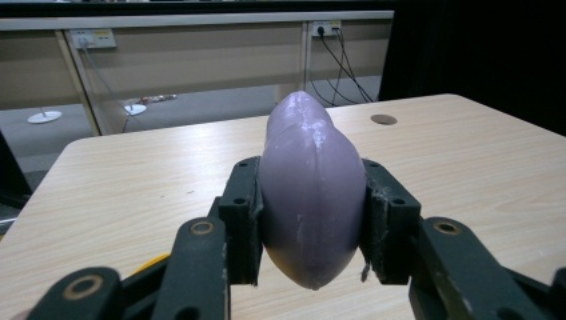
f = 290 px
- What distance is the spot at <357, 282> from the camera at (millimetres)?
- 254 millimetres
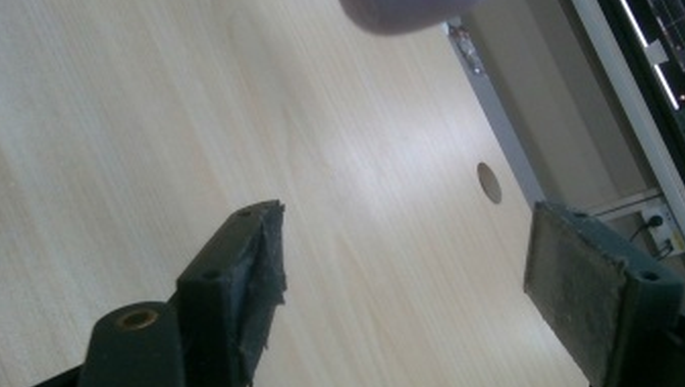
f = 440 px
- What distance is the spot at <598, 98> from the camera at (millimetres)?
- 1586 millimetres
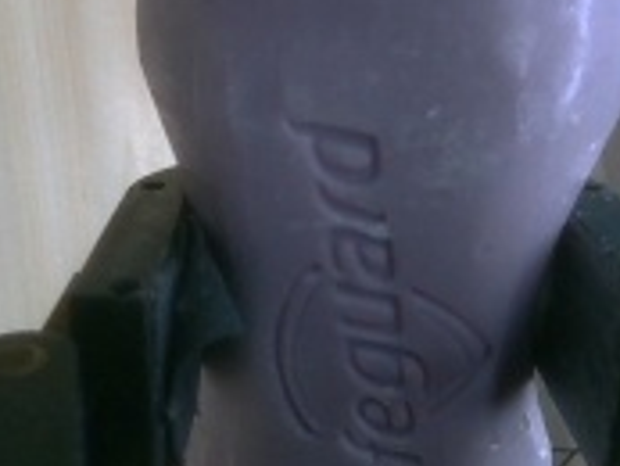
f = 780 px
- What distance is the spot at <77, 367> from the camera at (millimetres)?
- 66 millimetres
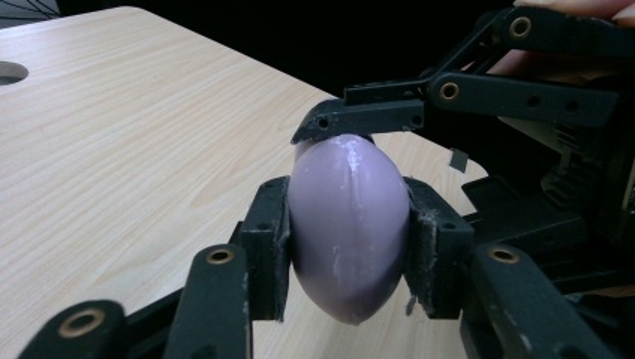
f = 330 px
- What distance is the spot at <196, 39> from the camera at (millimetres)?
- 504 millimetres
